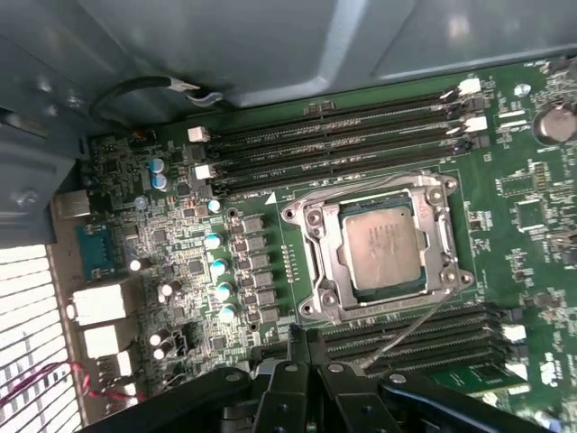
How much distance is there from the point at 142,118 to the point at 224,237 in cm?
7.9

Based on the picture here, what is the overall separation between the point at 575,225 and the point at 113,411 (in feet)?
0.94

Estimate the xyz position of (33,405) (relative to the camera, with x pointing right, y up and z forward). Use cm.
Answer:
(-10.3, -7.4, 14.3)

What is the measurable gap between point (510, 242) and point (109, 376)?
0.791 feet

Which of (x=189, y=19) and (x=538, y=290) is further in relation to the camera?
(x=538, y=290)

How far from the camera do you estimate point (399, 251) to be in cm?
20.1

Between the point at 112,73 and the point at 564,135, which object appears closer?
the point at 112,73

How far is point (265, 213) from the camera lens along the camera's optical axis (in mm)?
207

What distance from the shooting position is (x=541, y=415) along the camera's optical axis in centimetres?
21.2

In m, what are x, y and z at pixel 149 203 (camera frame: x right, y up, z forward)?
(-0.079, 0.011, 0.206)

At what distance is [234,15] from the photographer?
0.405ft

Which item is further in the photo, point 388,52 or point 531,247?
point 531,247

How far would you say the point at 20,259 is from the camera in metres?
0.15

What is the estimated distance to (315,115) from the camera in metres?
0.20

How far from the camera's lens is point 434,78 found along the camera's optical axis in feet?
0.68

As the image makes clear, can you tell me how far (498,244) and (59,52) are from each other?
233 millimetres

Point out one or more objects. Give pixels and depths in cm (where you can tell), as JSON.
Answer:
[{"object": "cpu", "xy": [383, 248], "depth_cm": 20.1}, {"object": "thin wire lever", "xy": [396, 340]}, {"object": "green motherboard", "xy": [532, 207], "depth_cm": 21.1}]

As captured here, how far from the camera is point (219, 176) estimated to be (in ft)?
0.66
